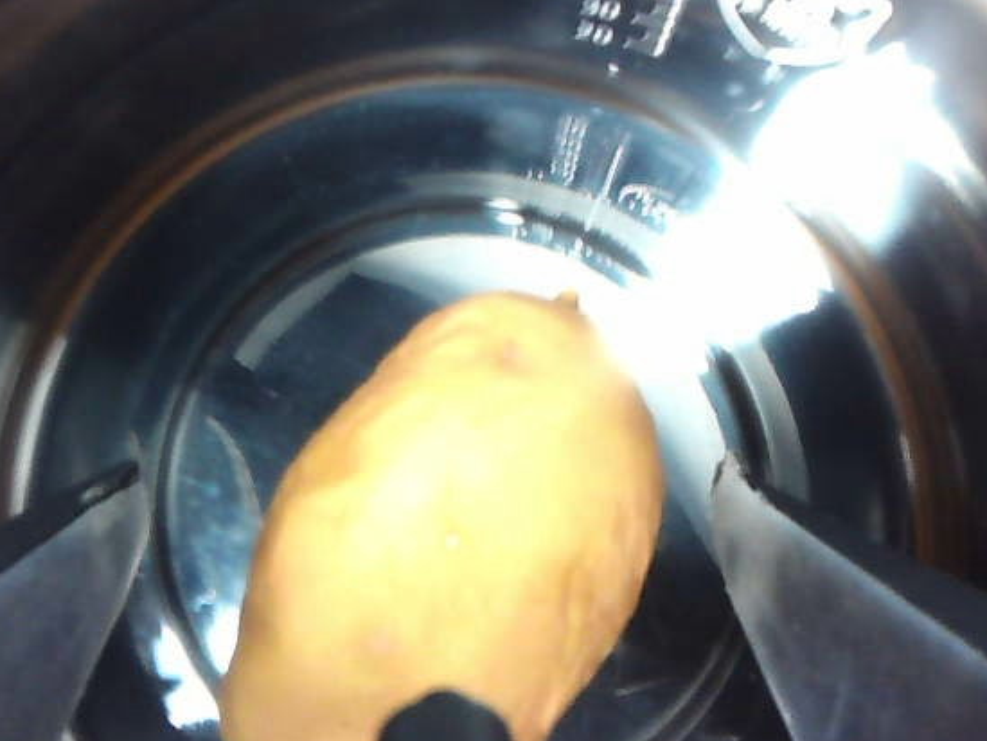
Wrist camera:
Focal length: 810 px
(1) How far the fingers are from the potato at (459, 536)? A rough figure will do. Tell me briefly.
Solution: Close to 0.03 m.
